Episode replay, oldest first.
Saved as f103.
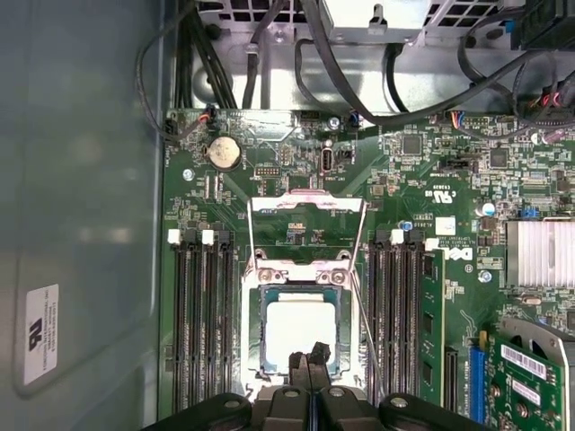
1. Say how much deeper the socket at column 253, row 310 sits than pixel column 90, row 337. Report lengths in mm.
78
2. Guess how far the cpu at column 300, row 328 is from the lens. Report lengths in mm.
223
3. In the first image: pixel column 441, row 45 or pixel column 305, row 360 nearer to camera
pixel column 305, row 360
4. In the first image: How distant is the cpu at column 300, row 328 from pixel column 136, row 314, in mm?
98
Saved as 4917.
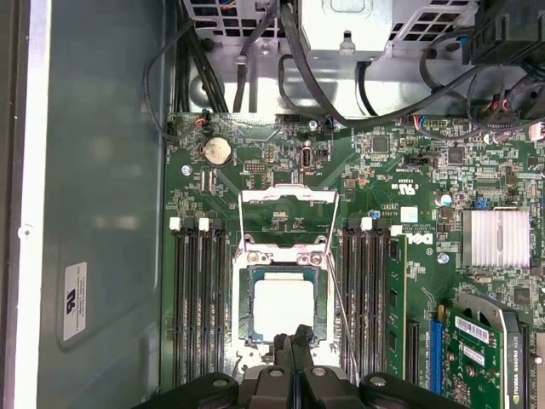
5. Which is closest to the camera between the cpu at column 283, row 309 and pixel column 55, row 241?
pixel column 55, row 241
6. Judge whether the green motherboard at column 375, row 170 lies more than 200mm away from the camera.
yes
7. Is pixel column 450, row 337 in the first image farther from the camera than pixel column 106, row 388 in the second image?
yes
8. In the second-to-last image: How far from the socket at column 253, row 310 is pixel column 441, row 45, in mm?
226
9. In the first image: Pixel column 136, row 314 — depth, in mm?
200
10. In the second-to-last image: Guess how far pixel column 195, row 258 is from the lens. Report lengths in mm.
227
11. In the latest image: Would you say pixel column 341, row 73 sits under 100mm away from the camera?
no
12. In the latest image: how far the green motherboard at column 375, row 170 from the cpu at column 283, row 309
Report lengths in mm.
125
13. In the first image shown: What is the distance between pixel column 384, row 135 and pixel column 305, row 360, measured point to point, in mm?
155
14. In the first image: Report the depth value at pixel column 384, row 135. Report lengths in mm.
236
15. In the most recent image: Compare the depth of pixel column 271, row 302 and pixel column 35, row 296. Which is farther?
pixel column 271, row 302
